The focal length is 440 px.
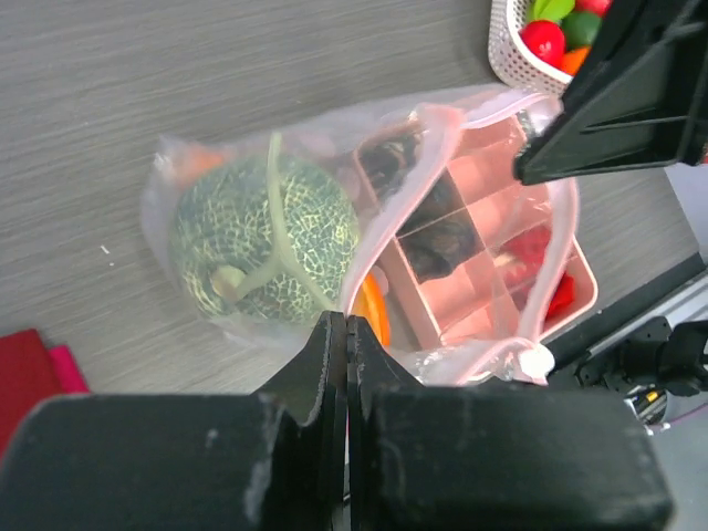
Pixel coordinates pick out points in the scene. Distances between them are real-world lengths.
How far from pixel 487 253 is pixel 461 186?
0.089 metres

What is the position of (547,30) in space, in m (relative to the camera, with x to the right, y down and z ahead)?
(0.272, -0.336, 0.609)

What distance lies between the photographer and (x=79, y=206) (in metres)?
0.463

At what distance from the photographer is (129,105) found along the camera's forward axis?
19.47 inches

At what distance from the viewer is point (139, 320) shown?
0.464 meters

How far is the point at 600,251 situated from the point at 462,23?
40.8cm

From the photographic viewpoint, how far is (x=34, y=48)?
47.5cm

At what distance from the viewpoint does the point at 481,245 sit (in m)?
0.531

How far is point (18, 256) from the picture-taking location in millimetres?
439

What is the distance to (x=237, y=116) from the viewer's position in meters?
0.530

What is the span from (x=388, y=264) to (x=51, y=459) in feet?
1.603

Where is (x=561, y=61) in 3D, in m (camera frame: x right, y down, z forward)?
(0.302, -0.302, 0.630)

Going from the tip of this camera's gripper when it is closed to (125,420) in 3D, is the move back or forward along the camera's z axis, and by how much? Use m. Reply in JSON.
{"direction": "back", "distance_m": 0.117}

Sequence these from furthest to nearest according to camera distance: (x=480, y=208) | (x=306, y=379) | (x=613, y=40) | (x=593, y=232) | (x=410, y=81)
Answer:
1. (x=593, y=232)
2. (x=410, y=81)
3. (x=480, y=208)
4. (x=613, y=40)
5. (x=306, y=379)

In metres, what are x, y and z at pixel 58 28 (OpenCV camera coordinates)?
(-0.336, -0.271, 0.485)

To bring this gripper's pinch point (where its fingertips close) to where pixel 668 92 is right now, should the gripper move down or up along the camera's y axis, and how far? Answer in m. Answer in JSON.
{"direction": "up", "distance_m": 0.101}

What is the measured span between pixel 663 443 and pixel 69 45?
95.1 centimetres

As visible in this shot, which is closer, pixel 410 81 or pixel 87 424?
pixel 87 424

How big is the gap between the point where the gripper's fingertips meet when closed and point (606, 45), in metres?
0.185

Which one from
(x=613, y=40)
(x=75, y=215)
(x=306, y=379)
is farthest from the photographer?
(x=75, y=215)

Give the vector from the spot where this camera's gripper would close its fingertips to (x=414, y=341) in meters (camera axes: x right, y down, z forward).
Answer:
(0.078, 0.075, 0.403)

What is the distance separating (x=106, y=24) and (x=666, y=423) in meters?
0.931

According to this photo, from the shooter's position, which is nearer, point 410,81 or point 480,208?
point 480,208

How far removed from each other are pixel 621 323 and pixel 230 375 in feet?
1.908

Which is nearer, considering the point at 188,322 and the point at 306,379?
the point at 306,379

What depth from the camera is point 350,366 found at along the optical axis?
9.7 cm

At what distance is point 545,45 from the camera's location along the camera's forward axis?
608 millimetres
